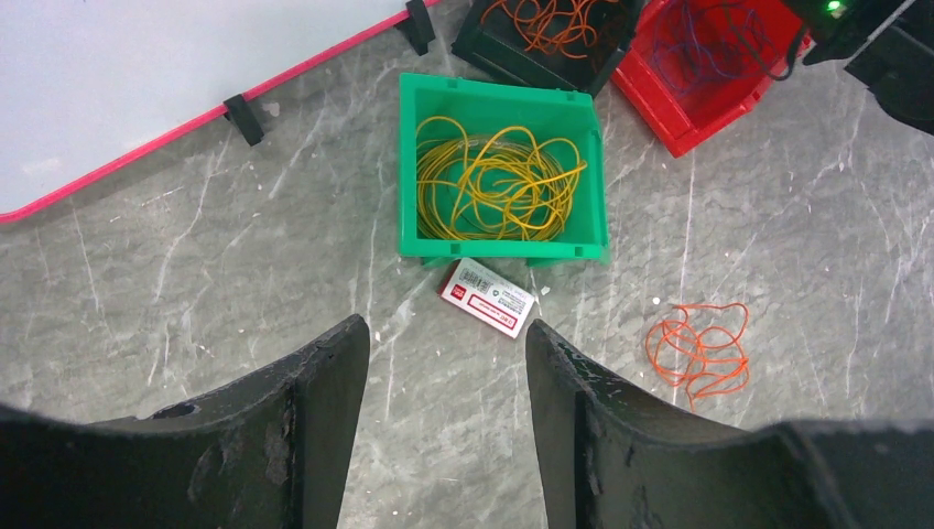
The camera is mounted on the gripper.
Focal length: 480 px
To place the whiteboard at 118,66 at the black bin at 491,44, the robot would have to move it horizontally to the right in the image.
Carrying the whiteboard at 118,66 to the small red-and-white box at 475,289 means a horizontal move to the right in the frame.
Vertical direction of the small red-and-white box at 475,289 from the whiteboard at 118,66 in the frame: down
